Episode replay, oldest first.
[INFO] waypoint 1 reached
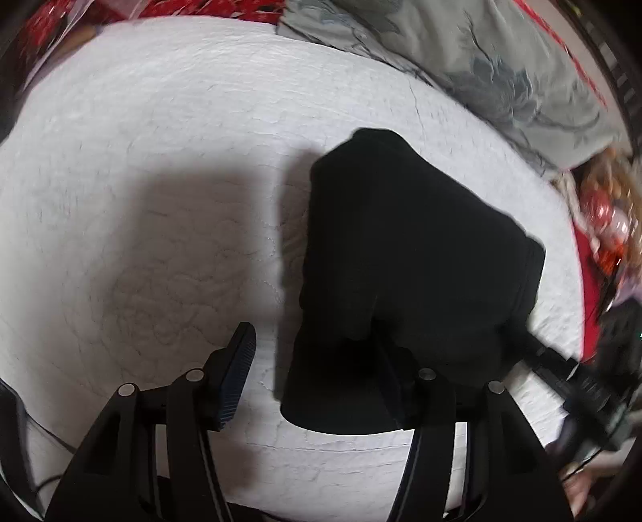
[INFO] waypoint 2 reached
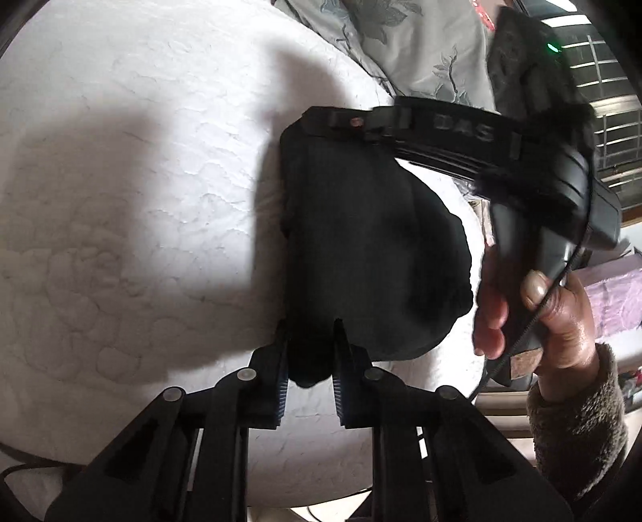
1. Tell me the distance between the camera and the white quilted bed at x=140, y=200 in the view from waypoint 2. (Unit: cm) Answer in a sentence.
From the look of it, the white quilted bed at x=140, y=200 in the view from waypoint 2 is 8.7 cm from the camera.
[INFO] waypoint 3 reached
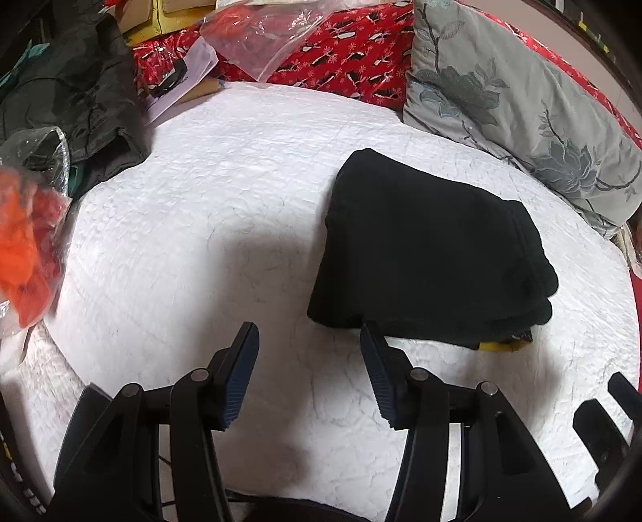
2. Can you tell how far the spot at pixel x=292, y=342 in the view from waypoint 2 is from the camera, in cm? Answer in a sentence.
The distance between the lens and the spot at pixel x=292, y=342 in the view from waypoint 2 is 11.6 cm.
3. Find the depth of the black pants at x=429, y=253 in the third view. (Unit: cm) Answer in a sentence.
Relative to the camera, the black pants at x=429, y=253 in the third view sits at a depth of 14.7 cm.
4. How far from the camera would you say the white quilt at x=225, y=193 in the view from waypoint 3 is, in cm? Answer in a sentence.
The z-distance from the camera to the white quilt at x=225, y=193 in the view from waypoint 3 is 22.8 cm.
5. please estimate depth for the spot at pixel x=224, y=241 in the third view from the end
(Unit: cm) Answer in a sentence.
The distance from the camera to the spot at pixel x=224, y=241 in the third view from the end comes out to 12.9 cm.
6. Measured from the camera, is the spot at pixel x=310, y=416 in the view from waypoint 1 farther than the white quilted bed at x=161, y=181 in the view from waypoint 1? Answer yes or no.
No
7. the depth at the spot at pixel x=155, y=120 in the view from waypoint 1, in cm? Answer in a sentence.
The distance from the camera to the spot at pixel x=155, y=120 in the view from waypoint 1 is 13.8 cm.
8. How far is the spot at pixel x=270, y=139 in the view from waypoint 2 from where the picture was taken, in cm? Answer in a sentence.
From the lens, the spot at pixel x=270, y=139 in the view from waypoint 2 is about 14.2 cm away.
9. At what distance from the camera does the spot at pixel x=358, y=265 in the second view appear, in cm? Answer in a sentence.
Along the camera's viewing axis, the spot at pixel x=358, y=265 in the second view is 14.2 cm out.
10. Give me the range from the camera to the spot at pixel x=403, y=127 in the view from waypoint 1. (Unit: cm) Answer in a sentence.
The depth of the spot at pixel x=403, y=127 in the view from waypoint 1 is 19.6 cm.
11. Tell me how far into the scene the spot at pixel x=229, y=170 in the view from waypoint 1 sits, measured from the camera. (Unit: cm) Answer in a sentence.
The camera sees the spot at pixel x=229, y=170 in the view from waypoint 1 at a depth of 14.2 cm.
